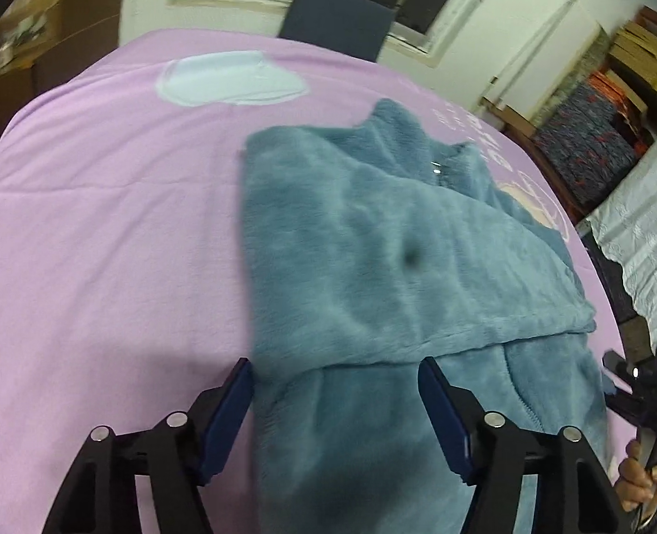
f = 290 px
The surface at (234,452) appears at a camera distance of 98 millimetres.
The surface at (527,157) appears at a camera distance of 568 millimetres.
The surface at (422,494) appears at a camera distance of 96 millimetres.
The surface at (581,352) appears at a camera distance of 191 millimetres.
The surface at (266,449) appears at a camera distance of 98 millimetres.
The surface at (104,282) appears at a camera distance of 113 millimetres.
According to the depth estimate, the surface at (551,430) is 138 millimetres from the camera.
